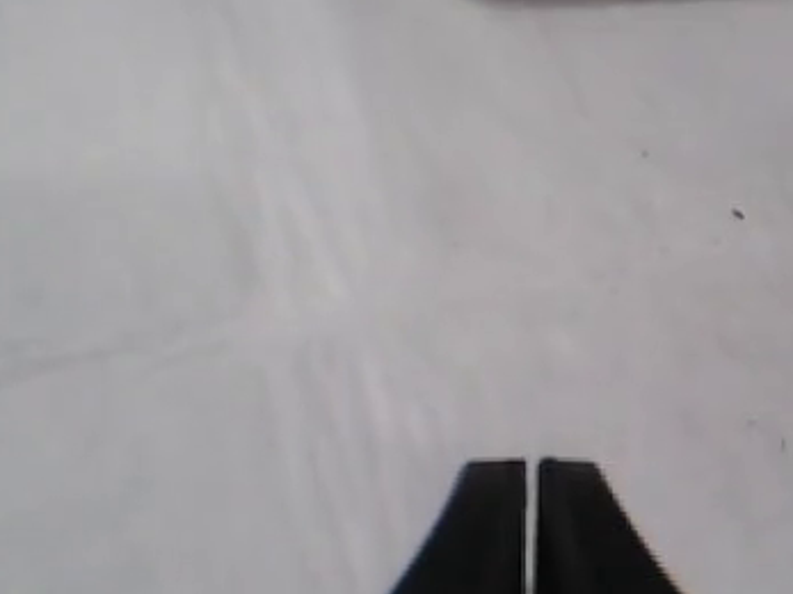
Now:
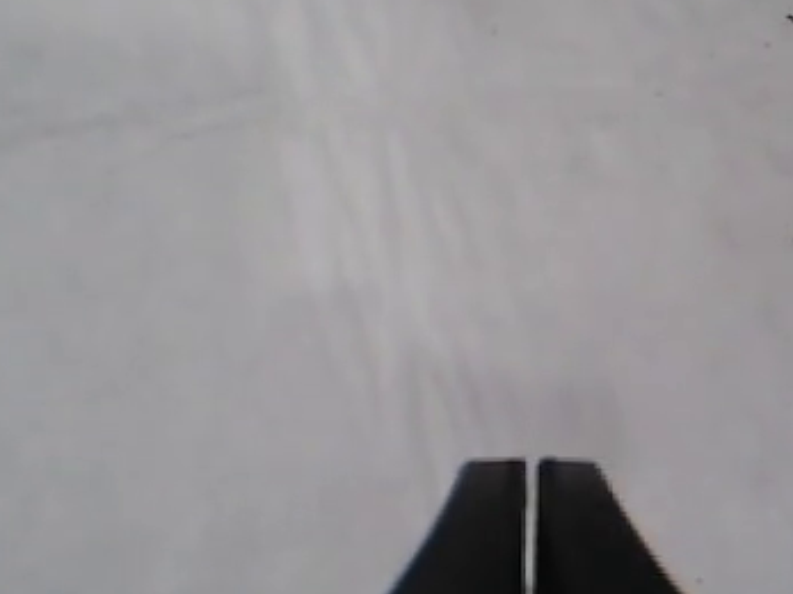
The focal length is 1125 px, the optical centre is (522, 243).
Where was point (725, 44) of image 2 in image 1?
[675, 241]
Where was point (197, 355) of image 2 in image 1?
[182, 572]
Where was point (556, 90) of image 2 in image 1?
[517, 294]
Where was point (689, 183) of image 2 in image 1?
[645, 375]
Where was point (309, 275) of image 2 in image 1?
[288, 486]
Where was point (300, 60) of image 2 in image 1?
[279, 282]
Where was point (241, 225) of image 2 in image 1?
[223, 442]
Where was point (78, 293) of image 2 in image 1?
[71, 518]
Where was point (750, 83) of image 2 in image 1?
[700, 276]
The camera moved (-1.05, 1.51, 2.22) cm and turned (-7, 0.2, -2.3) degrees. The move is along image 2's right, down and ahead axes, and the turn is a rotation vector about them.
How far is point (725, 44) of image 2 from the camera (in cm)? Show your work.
In image 1: (675, 241)
Lens distortion: small
With the camera's turn undone = (675, 241) rotated by (7, -0.2, 2.3) degrees = (675, 109)
Disparity in y = 109 − 44 = 65 px
Pixels from centre = 109 − 243 = -134 px
Depth = (focal length × move down − pixels from centre × move ahead) / disparity = (1125 × 1.51 − (-134) × 2.22) / 65 = (1698.75 − (-297.48)) / 65 = 1996.23 / 65 = 30.7 cm
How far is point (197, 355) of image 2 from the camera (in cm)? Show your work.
In image 1: (182, 572)
Lens distortion: small
With the camera's turn undone = (182, 572) rotated by (7, -0.2, 2.3) degrees = (177, 414)
Disparity in y = 414 − 355 = 59 px
Pixels from centre = 414 − 243 = 171 px
Depth = (focal length × move down − pixels from centre × move ahead) / disparity = (1125 × 1.51 − 171 × 2.22) / 59 = (1698.75 − 379.62) / 59 = 1319.13 / 59 = 22.4 cm
